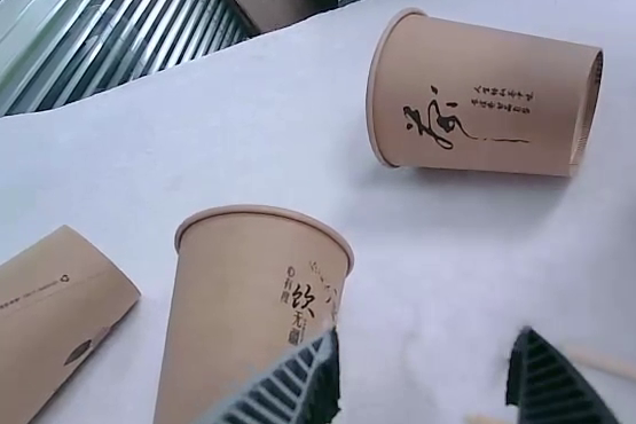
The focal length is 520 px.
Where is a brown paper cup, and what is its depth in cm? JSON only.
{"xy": [464, 96], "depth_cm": 21.6}
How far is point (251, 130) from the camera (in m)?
0.386
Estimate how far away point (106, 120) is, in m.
0.498
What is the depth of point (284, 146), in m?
0.355
